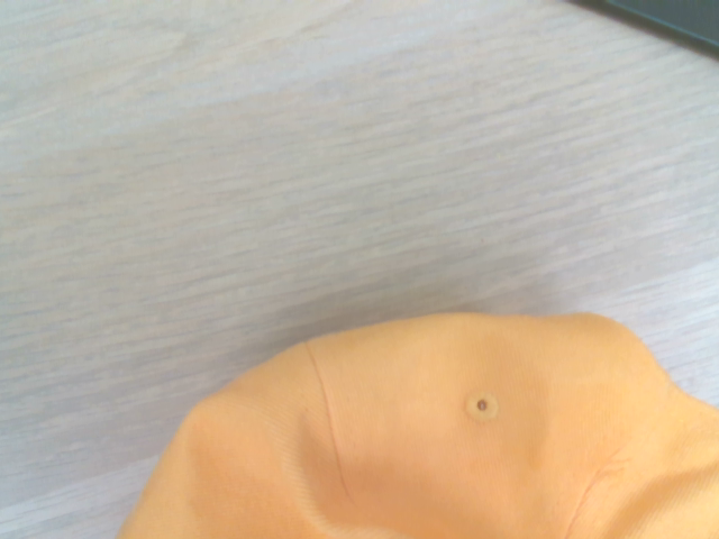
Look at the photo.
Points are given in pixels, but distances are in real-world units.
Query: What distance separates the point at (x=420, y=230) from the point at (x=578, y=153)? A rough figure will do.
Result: 6 cm
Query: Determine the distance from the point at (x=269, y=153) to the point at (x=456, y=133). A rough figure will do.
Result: 6 cm
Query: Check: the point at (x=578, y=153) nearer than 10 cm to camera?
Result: No
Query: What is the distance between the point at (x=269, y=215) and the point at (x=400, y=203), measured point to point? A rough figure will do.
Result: 4 cm
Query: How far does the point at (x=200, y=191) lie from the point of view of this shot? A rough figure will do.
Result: 21 cm
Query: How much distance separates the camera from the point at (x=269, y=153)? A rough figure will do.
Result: 21 cm
